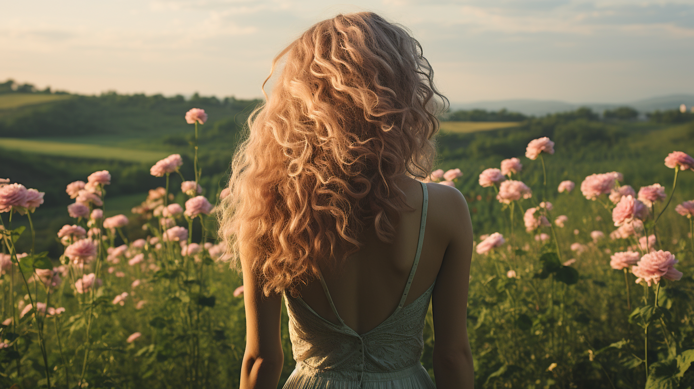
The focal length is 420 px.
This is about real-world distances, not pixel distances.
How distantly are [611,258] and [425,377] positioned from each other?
1.66m

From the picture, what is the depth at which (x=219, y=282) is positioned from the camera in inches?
157

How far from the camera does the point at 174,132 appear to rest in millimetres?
26312

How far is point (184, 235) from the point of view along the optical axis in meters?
2.96

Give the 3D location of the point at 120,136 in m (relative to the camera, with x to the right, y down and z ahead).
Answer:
(-13.86, -3.58, 25.50)

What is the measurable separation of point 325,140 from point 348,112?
4.4 inches

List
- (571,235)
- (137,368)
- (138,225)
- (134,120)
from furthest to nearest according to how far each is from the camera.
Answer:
(134,120), (138,225), (571,235), (137,368)

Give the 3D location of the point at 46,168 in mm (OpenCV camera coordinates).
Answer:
(-12743, -1103, 17672)

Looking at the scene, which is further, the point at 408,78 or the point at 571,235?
the point at 571,235

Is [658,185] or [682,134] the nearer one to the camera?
[658,185]

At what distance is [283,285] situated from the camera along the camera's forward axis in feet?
3.92

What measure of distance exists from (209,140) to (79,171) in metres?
6.43

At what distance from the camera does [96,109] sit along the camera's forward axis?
2767 centimetres

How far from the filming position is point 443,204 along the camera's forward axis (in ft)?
4.00

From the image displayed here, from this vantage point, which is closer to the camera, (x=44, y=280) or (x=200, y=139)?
(x=44, y=280)

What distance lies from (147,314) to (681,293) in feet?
12.6

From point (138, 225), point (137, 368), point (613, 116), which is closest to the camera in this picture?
point (137, 368)

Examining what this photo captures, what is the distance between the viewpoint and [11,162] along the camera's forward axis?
17203 millimetres

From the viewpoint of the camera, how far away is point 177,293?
3.05 m

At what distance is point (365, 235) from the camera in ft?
3.87

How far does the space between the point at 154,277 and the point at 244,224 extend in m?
1.95

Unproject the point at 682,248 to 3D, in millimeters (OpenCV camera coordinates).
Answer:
(2197, 351, 2727)

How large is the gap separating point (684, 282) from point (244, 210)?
2.92m
